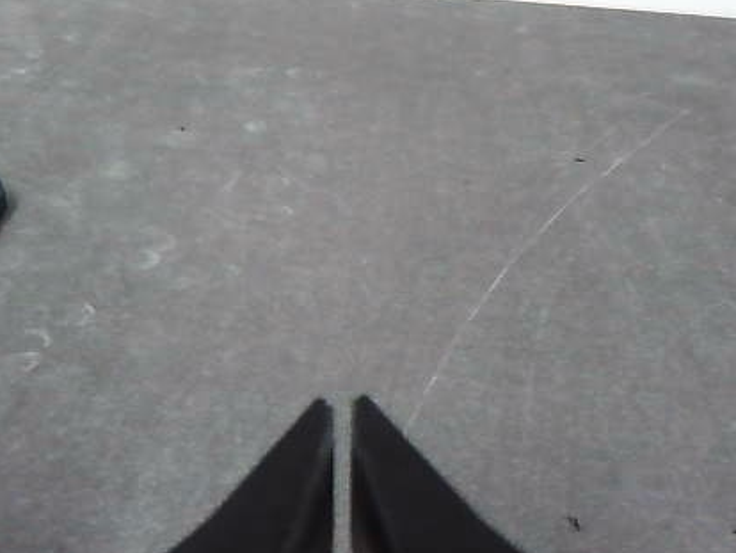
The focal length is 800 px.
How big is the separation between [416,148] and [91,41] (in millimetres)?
243

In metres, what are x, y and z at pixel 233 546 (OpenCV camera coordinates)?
(-0.013, 0.027, 0.081)

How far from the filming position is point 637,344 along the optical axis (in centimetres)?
33.0

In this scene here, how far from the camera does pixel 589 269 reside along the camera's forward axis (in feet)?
1.214

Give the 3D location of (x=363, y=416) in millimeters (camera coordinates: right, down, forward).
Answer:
(-1, 20, 115)

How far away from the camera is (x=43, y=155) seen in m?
0.403

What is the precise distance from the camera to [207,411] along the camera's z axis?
276 millimetres

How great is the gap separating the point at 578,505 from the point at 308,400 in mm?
95

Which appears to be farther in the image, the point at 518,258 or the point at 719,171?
the point at 719,171

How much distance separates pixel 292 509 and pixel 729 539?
8.45 inches

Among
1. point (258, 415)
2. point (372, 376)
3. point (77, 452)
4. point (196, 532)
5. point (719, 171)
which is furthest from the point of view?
point (719, 171)

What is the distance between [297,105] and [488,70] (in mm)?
152

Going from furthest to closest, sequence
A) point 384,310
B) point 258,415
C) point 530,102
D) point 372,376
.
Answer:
point 530,102 → point 384,310 → point 372,376 → point 258,415

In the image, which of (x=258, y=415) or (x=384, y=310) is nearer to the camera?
(x=258, y=415)

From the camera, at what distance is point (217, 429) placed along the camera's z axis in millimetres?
270

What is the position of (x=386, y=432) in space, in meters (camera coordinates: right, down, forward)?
(0.002, 0.021, 0.110)

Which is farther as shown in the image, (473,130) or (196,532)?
(473,130)

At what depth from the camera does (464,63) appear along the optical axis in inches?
22.09

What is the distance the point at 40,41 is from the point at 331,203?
0.265 m

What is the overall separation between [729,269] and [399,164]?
6.65 inches

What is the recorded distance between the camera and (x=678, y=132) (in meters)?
0.500

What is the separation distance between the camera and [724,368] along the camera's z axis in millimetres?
323

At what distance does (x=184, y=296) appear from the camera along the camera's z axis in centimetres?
32.4
